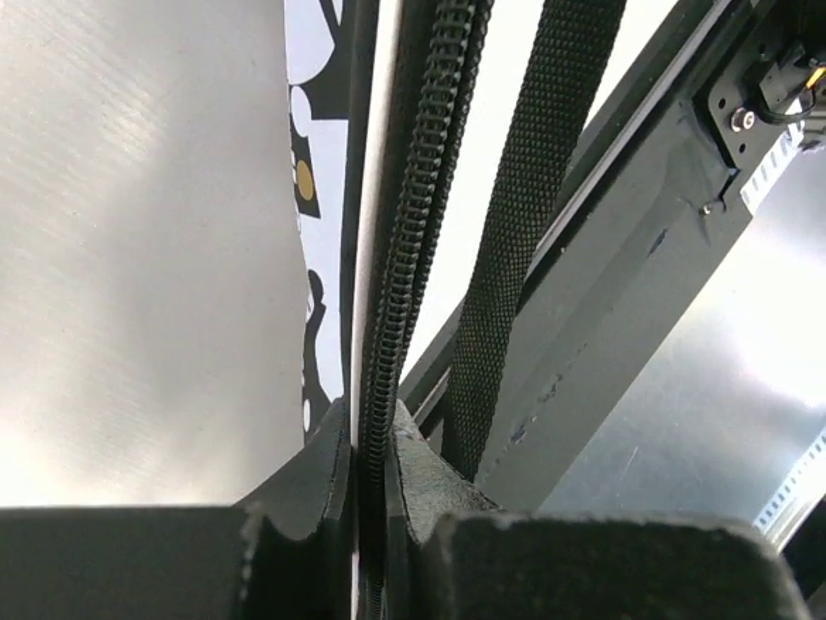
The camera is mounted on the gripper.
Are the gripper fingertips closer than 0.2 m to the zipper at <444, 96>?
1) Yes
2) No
1
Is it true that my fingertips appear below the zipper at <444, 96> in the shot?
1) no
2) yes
2
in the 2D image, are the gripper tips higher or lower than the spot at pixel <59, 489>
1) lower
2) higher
2
